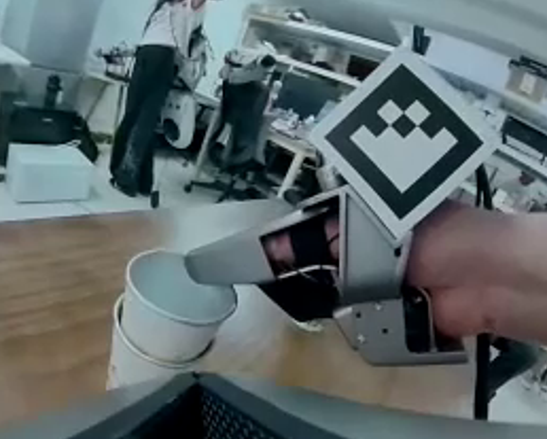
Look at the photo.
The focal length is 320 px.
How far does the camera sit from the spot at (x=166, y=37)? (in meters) approx. 1.728m
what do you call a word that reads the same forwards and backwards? It's called a palindrome.
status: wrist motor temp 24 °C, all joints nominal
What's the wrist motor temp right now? The wrist motor is at 24 °C.
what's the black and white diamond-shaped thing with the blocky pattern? A fiducial marker
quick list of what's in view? Stacked cups, wooden table, gripper device, black-and-white marker, person, desks, shelves, white box
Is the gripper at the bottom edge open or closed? I can't tell, since only part of what may be the gripper shows at the bottom edge.
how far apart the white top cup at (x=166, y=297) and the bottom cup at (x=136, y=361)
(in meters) approx. 0.048m
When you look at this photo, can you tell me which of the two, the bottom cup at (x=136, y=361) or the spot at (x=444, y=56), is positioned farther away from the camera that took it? the spot at (x=444, y=56)
